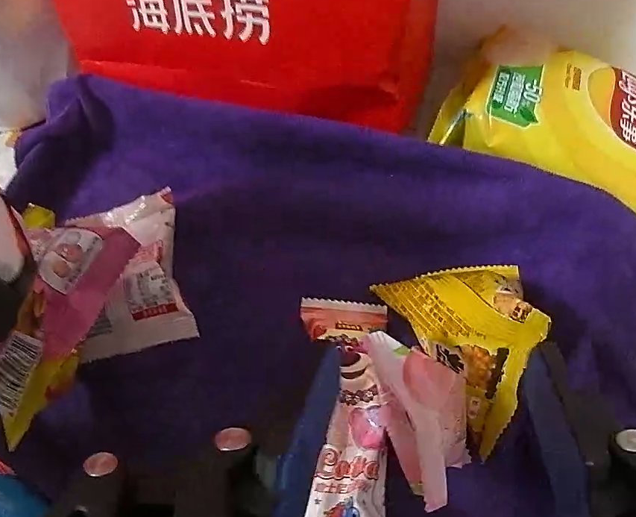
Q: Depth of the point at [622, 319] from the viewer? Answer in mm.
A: 162 mm.
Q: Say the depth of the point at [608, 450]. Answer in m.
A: 0.065 m.
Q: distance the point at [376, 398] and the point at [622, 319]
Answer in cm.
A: 10.9 cm.
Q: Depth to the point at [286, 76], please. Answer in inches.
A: 8.5 in.
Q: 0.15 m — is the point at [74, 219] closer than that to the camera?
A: No.
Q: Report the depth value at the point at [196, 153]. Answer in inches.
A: 10.0 in.
